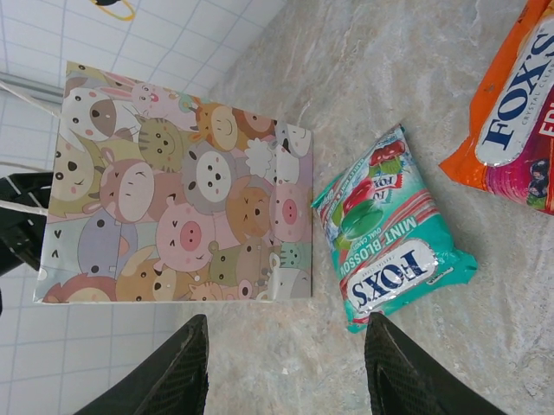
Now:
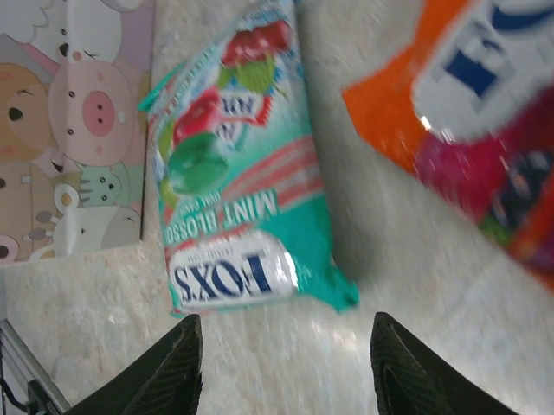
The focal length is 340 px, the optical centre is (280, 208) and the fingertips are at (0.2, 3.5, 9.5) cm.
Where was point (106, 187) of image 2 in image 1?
[293, 255]
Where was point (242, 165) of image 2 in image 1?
[391, 209]
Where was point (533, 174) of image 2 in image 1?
[541, 169]
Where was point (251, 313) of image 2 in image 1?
[406, 314]
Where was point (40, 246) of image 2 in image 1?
[261, 290]
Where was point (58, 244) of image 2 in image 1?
[269, 290]
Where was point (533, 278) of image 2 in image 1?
out of view
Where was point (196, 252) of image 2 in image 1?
[369, 268]
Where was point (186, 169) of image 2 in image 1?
[355, 222]
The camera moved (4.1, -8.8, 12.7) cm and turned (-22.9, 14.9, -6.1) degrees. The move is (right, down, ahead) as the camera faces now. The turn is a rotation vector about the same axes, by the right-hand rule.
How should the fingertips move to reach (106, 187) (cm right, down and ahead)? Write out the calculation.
Same point in image 1: (293, 255)
Lens distortion: small
Without the rotation = (293, 255) rotated by (22.9, -14.9, 6.1) degrees = (204, 112)
Parallax in x = 204 - 106 = 98 px
Pixels from centre = 204 - 280 = -76 px
Depth = (focal length * move right - pixels from centre * move ahead) / parallax = (340 * 4.1 - (-76) * 12.7) / 98 = (1394 - (-965.2)) / 98 = 2359.2 / 98 = 24.1 cm
Right of the camera ~ -12.5 cm
Down from the camera ~ -1.5 cm
Offset = (right, down, depth) - fingertips = (-12.5, -1.5, 24.1) - (0.2, 3.5, 9.5) = (-12.7, -5.0, 14.6) cm
If I closed now, would that point be between the fingertips? no
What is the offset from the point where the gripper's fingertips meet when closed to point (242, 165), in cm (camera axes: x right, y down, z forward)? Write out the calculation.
Same point in image 1: (391, 209)
Lens distortion: small
Without the rotation = (391, 209) rotated by (22.9, -14.9, 6.1) degrees = (309, 77)
Parallax in y = 77 - 165 = -88 px
Pixels from centre = 77 - 208 = -131 px
Depth = (focal length * move down - pixels from centre * move ahead) / parallax = (340 * (-8.8) - (-131) * 12.7) / (-88) = (-2992 - (-1663.7)) / (-88) = -1328.3 / (-88) = 15.1 cm
Right of the camera = (x - centre x) * depth / focal length = (242 - 280) * 15.1 / 340 = -1.7 cm
Down from the camera = (y - centre y) * depth / focal length = (165 - 208) * 15.1 / 340 = -1.9 cm
Offset = (right, down, depth) - fingertips = (-1.7, -1.9, 15.1) - (0.2, 3.5, 9.5) = (-1.9, -5.4, 5.6) cm
If I closed now, would that point be between the fingertips? no
